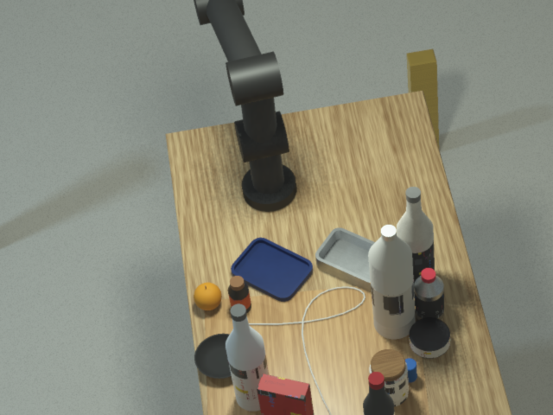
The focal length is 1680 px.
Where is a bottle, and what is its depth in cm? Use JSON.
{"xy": [391, 284], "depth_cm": 337.5}
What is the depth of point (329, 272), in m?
3.641
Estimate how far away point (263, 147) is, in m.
3.627
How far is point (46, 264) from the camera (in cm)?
491.5
